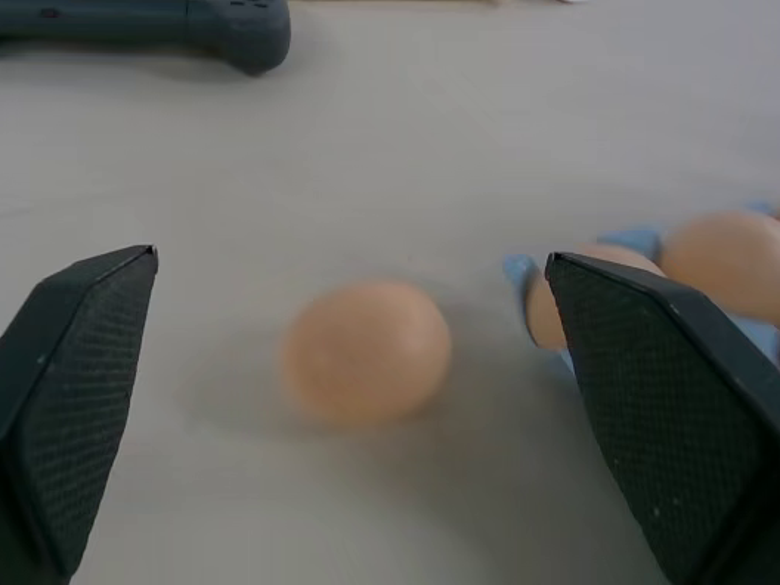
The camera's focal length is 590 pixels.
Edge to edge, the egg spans 4.9 cm.
